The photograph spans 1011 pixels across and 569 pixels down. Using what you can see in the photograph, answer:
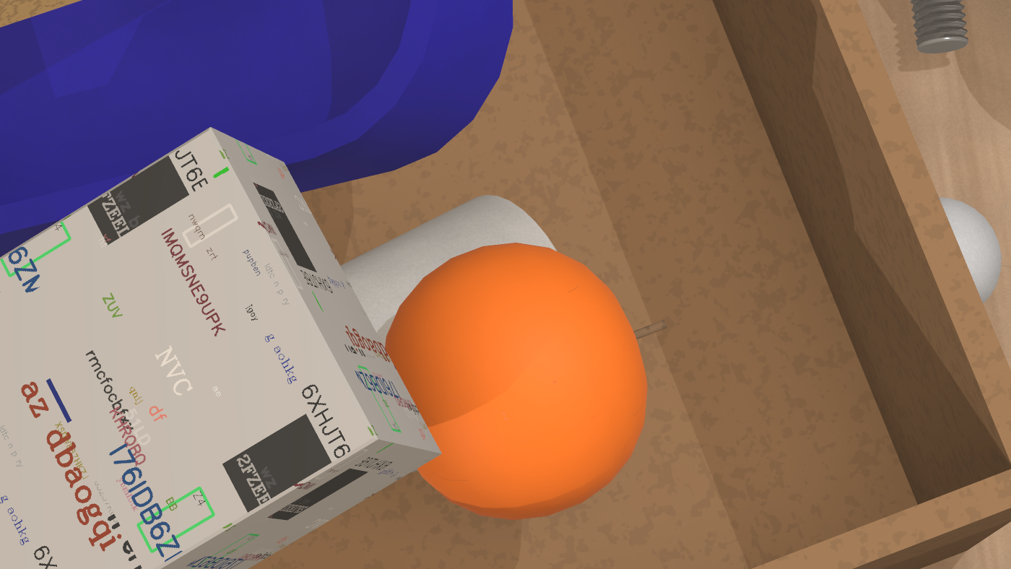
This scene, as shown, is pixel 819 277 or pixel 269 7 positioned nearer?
pixel 269 7

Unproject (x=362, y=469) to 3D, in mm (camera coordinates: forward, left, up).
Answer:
(797, 36, -47)

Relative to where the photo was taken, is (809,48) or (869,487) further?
(869,487)

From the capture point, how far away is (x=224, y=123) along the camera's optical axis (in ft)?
2.982

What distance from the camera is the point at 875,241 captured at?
0.896 m

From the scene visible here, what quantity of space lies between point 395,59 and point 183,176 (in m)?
0.076

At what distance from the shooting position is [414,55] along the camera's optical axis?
2.736 feet

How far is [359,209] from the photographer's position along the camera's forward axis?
100.8 cm

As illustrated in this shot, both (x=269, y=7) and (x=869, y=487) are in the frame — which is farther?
(x=869, y=487)

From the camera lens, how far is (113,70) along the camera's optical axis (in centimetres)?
92.7

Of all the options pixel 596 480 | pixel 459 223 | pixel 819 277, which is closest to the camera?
pixel 596 480

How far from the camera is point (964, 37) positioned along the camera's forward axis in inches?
39.33

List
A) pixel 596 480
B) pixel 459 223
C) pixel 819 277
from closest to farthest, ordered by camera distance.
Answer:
pixel 596 480 < pixel 459 223 < pixel 819 277

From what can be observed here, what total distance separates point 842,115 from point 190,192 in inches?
7.64

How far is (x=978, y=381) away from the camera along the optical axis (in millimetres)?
829

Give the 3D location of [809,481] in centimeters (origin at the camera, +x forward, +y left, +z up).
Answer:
(99.2, -9.6, -6.2)

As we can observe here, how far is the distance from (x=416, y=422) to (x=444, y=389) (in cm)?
2.8

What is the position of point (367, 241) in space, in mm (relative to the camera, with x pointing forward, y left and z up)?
(1006, 44, 14)

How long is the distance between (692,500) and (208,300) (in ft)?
0.827

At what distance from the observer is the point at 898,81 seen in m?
1.018

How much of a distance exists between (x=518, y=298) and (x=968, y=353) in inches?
4.78

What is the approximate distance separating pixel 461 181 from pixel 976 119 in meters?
0.168

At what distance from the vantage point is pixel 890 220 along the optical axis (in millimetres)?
863
